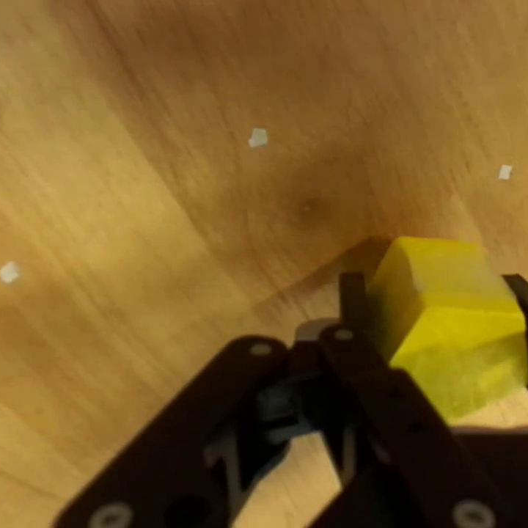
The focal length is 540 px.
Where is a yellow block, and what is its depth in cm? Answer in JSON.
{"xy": [449, 327], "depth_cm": 13.0}
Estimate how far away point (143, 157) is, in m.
0.157
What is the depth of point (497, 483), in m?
0.083
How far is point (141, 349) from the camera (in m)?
0.179
